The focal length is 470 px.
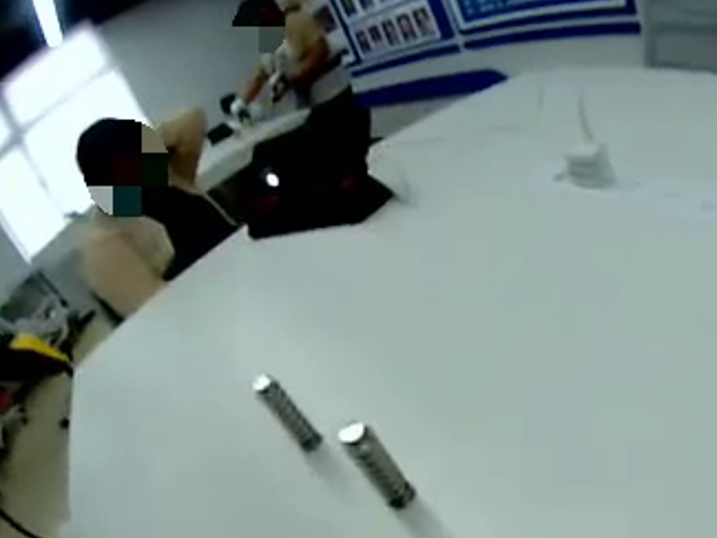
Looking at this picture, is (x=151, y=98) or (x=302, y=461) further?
(x=151, y=98)

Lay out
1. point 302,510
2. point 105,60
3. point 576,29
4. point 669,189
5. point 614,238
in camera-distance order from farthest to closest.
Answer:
point 105,60
point 576,29
point 669,189
point 614,238
point 302,510

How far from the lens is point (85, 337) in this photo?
3.565 m

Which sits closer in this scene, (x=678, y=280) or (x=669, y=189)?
(x=678, y=280)

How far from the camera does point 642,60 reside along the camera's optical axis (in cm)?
172.8

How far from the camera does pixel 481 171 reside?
21.42 inches

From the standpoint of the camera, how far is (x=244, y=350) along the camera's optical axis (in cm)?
42.1

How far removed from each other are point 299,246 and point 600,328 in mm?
395

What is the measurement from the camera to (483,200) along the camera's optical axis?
47.4 centimetres

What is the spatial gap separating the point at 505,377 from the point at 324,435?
0.392 feet

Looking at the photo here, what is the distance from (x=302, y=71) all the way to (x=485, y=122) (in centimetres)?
194.0

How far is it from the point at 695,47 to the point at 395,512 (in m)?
1.863

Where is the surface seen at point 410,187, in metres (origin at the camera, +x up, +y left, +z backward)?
(0.107, -0.064, -0.592)

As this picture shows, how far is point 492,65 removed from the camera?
8.369 feet

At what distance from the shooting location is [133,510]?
0.302 meters

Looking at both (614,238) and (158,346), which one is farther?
(158,346)

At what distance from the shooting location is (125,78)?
380.0 cm

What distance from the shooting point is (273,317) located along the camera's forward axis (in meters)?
0.448

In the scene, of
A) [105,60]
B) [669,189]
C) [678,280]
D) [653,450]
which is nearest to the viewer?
[653,450]

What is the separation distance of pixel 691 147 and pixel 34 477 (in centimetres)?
326.9

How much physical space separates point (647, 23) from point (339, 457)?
1930 mm

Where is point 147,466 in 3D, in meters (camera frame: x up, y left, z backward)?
(-0.154, 0.187, -0.342)

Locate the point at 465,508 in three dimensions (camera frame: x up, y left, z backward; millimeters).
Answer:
(-112, -50, -195)
